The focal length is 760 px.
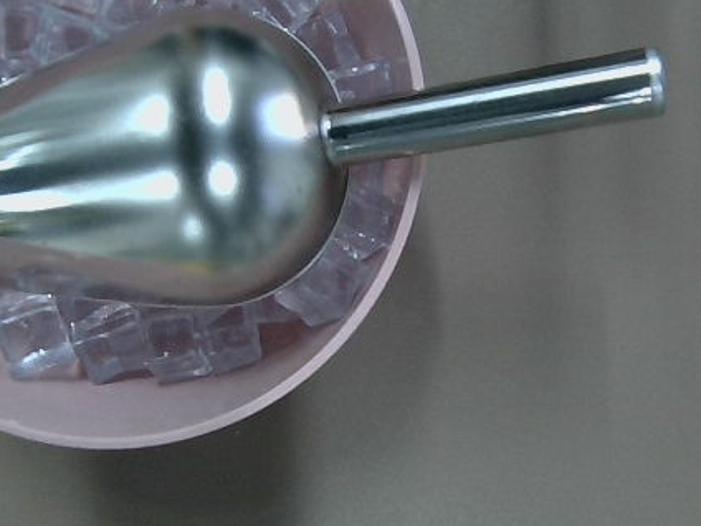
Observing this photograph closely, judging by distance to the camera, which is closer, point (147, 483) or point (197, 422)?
point (197, 422)

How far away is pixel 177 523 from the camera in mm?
335

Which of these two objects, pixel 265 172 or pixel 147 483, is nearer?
pixel 265 172

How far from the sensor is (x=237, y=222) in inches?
9.08

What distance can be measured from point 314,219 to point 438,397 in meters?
0.128

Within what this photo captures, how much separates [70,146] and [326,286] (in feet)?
0.303

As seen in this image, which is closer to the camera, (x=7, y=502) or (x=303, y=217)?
(x=303, y=217)

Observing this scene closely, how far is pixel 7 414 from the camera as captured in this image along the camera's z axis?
0.814 ft

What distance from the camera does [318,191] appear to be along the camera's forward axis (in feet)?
0.757

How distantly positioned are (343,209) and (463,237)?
9.2 centimetres

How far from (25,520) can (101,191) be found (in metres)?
0.184

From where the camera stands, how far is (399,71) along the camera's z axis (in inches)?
9.96

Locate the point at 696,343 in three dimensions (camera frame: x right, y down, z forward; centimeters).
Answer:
(15.0, 3.5, 32.1)

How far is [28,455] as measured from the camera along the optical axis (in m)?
0.341

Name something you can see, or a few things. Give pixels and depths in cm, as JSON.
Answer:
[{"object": "metal scoop", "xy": [144, 156], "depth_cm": 23.1}]

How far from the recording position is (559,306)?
12.86 inches

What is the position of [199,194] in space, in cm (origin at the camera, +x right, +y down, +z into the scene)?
(-4.4, -2.0, 22.9)

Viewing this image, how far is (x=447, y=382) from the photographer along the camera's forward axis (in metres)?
0.329
